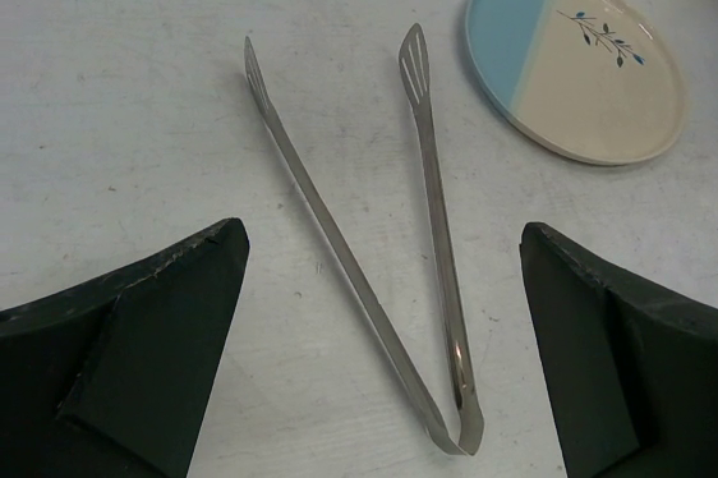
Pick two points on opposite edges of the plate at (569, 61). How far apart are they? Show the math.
Physical span ≈ 20.6 cm
Edge pixels: (469, 4), (680, 131)
Span in the image = √((680 − 469)² + (131 − 4)²) = 246 px
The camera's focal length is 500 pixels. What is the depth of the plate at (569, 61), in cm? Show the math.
Depth = focal length × physical span / span in the image = 500 × 20.6 / 246 = 41.9 cm
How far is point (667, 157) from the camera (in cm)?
41.5
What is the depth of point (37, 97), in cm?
29.8
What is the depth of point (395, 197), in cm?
33.1
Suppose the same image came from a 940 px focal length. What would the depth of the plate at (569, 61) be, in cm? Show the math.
Depth = focal length × physical span / span in the image = 940 × 20.6 / 246 = 78.7 cm
